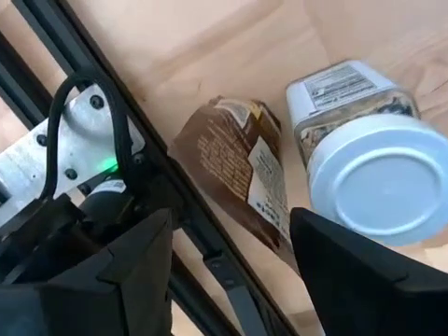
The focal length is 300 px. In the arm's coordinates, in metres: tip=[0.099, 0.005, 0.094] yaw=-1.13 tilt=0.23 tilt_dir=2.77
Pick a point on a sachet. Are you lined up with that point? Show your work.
Sachet: at (244, 168)
Spot straight below the gripper: (241, 123)
Offset right in the picture ≈ 0.004 m
Offset up in the picture ≈ 0.014 m, after correcting for the viewing angle (in raw pixels, the point is below the landing spot)
Picture right, in the arm's axes = (cos(yaw), sin(yaw)) = (cos(-1.13), sin(-1.13)) = (0.427, -0.904)
Picture up, in the arm's axes = (-sin(yaw), cos(yaw)) = (0.904, 0.427)
Move = offset right · picture right + offset up · picture up = 0.004 · (0.427, -0.904) + 0.014 · (0.904, 0.427) = (0.014, 0.002) m
Target = tip + move = (0.099, 0.005) + (0.014, 0.002) = (0.113, 0.007) m
Distance to move = √(0.014² + 0.002²) = 0.014 m
Lined up (within 0.02 m)? 0.014 < 0.02, so yes
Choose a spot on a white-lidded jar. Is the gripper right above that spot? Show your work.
White-lidded jar: at (384, 173)
Spot straight below the gripper: (241, 123)
Offset right in the picture ≈ 0.046 m
Offset up in the picture ≈ 0.026 m, after correcting for the viewing angle (in raw pixels, the point is below the landing spot)
Picture right, in the arm's axes = (cos(yaw), sin(yaw)) = (cos(-1.13), sin(-1.13)) = (0.427, -0.904)
Picture up, in the arm's axes = (-sin(yaw), cos(yaw)) = (0.904, 0.427)
Move = offset right · picture right + offset up · picture up = 0.046 · (0.427, -0.904) + 0.026 · (0.904, 0.427) = (0.043, -0.030) m
Target = tip + move = (0.099, 0.005) + (0.043, -0.030) = (0.142, -0.025) m
Distance to move = √(0.043² + (-0.030)²) = 0.052 m
Lined up (within 0.02 m)? 0.052 ≥ 0.02, so no
